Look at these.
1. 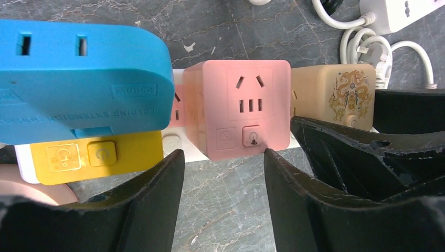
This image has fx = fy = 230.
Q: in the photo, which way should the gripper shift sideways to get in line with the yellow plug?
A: Left
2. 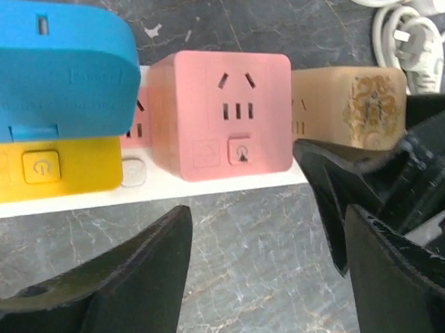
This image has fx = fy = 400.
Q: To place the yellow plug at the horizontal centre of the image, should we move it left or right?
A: Left
